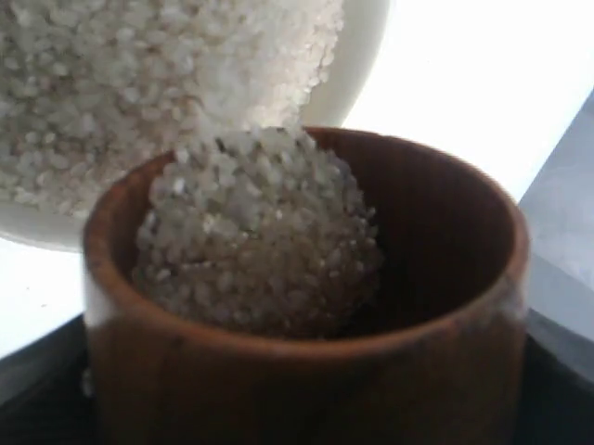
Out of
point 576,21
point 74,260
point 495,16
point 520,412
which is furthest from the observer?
point 576,21

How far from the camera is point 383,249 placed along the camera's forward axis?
118mm

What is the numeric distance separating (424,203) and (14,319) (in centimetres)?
17.8

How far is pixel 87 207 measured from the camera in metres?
0.12

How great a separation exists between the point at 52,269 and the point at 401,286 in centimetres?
14.6

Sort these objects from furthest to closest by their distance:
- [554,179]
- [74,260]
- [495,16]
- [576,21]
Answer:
[554,179] → [576,21] → [495,16] → [74,260]

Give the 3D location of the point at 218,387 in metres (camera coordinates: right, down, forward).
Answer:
(-0.010, 0.023, 0.058)

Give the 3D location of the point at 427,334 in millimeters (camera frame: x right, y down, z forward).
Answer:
(17, 17, 59)

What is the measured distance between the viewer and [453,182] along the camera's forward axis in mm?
102

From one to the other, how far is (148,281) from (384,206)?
5.9 cm

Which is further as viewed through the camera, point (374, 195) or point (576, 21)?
point (576, 21)

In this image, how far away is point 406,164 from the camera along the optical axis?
110 millimetres

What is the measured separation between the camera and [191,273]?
94 millimetres

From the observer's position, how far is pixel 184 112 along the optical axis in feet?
0.41

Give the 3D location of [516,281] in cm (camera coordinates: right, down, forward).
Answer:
(3.4, 1.2, 7.2)

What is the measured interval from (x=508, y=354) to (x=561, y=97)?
32.5cm

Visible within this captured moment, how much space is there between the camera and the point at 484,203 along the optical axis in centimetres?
9.5

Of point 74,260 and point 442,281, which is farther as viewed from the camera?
point 74,260

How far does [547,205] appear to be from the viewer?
21.49 inches

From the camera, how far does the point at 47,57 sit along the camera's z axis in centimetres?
9.9

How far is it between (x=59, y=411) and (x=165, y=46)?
81 millimetres

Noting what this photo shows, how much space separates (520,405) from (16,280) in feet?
0.60

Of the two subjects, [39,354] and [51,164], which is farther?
[51,164]
